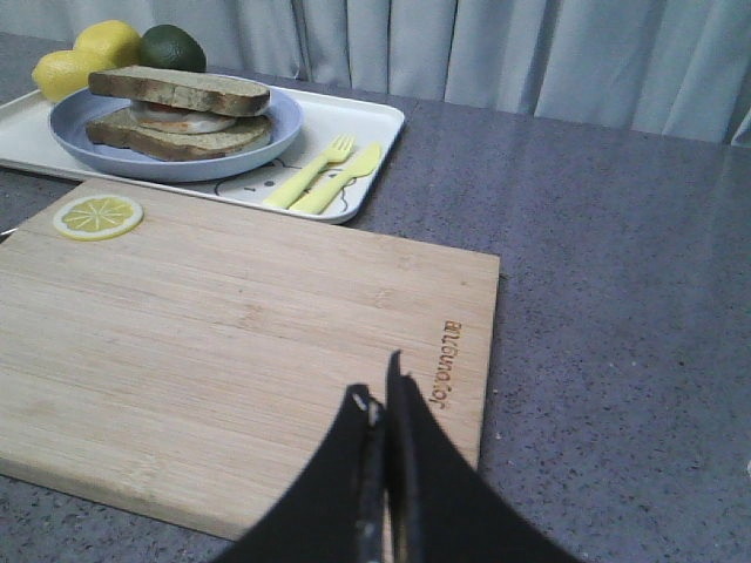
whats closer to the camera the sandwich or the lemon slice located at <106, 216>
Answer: That would be the lemon slice.
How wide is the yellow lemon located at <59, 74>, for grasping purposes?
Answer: About 4.3 cm.
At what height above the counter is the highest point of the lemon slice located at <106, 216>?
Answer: Its top is 2.0 cm up.
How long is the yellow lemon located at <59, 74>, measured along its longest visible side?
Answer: It's 6.5 cm long.
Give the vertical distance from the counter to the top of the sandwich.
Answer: Its top is 7.0 cm up.
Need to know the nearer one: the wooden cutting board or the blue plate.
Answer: Going with the wooden cutting board.
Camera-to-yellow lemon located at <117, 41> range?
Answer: Roughly 64.0 cm from the viewpoint.
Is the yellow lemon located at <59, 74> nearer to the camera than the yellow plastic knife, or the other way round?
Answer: The yellow plastic knife is closer to the camera.
